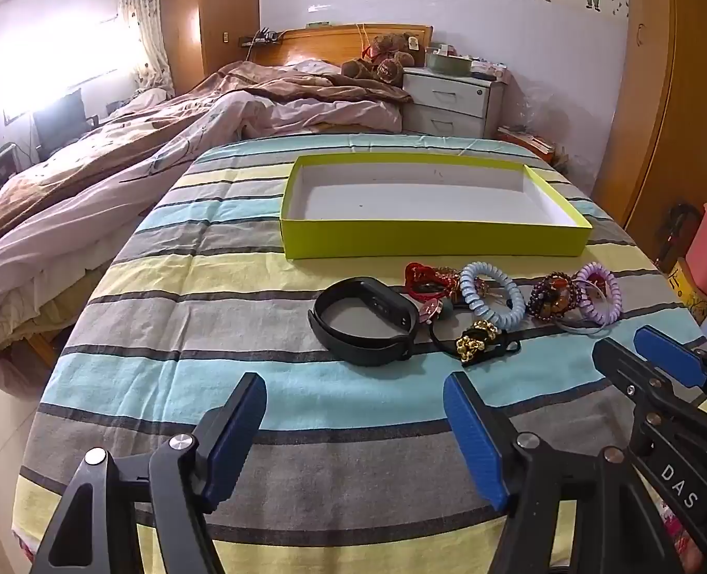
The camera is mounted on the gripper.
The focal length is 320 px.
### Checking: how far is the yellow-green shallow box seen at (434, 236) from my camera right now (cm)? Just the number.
23.5

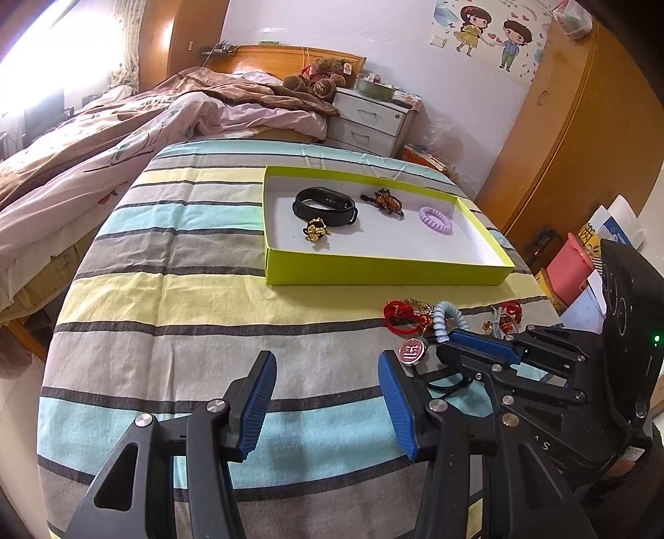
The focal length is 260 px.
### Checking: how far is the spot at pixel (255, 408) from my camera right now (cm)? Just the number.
8.3

